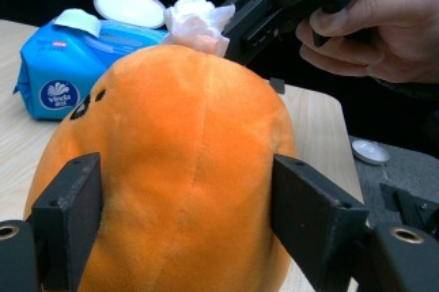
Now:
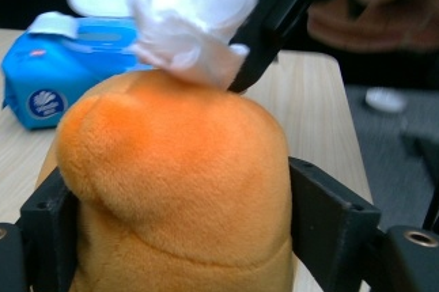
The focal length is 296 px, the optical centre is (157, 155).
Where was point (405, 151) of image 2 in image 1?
[384, 203]
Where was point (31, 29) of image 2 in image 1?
[56, 21]
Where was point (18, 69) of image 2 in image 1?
[37, 57]
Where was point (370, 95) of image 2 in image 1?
[357, 143]
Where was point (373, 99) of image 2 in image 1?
[359, 146]
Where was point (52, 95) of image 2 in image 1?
[66, 88]
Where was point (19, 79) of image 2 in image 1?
[37, 67]
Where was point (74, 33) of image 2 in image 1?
[97, 32]
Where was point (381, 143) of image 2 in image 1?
[362, 190]
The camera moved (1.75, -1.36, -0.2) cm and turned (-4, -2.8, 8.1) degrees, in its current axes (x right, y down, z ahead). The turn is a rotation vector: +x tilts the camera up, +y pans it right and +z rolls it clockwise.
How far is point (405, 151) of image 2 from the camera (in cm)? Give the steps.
In image 1: (384, 203)
Lens distortion: small
Without the rotation = (384, 203) rotated by (4, 2.8, -8.1) degrees = (410, 149)
Shift in x = 410 - 405 = 5 px, too small to triangulate
Estimated depth ≈ 115.6 cm
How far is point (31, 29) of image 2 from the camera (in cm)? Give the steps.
In image 1: (56, 21)
Lens distortion: small
Without the rotation = (56, 21) rotated by (4, 2.8, -8.1) degrees = (49, 13)
Shift in x = 49 - 31 = 18 px
Pixels from centre = 49 - 157 = -108 px
Depth = (focal length · move right - pixels from centre · move ahead) / shift = (296 · 1.75 - (-108) · (-0.2)) / 18 = (518 - 21.6) / 18 = 496.4 / 18 = 27.6 cm
